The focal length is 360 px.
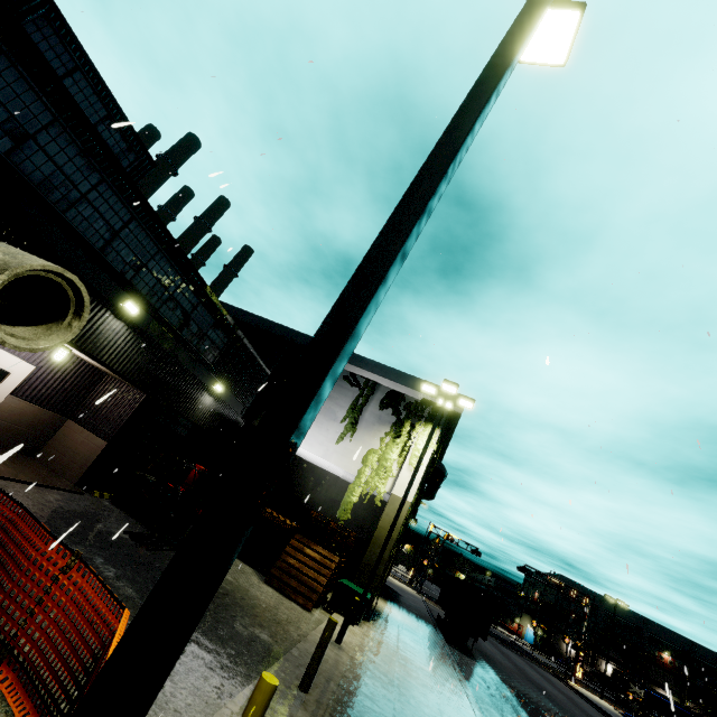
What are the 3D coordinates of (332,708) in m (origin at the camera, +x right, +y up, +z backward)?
(-0.48, -6.35, -6.50)

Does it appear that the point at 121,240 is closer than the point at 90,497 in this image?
Yes

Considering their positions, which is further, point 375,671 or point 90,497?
point 90,497

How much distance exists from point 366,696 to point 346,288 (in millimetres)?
9663

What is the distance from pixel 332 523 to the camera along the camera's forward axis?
14.7 meters

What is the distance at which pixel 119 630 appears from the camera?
127 inches

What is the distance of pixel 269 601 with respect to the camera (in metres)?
11.0

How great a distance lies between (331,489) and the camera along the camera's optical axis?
21281 millimetres

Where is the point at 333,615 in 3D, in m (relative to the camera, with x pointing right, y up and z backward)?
(-0.89, -9.13, -12.73)

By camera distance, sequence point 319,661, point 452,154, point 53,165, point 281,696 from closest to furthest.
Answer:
1. point 452,154
2. point 281,696
3. point 319,661
4. point 53,165

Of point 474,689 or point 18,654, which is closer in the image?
point 18,654

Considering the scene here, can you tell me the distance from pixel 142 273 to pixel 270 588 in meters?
11.2

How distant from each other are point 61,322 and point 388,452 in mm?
15155

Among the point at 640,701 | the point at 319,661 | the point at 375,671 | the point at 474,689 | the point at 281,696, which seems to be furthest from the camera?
the point at 640,701

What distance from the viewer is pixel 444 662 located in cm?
1498

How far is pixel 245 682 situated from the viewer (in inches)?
241

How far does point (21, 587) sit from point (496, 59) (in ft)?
23.8

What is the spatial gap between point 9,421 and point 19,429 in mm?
447

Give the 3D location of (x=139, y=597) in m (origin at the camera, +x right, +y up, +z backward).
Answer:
(-4.26, -4.65, -6.98)

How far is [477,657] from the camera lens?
23.2 metres

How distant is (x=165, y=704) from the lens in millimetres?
4680

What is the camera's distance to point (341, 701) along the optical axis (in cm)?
693

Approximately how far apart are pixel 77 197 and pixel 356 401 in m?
14.0
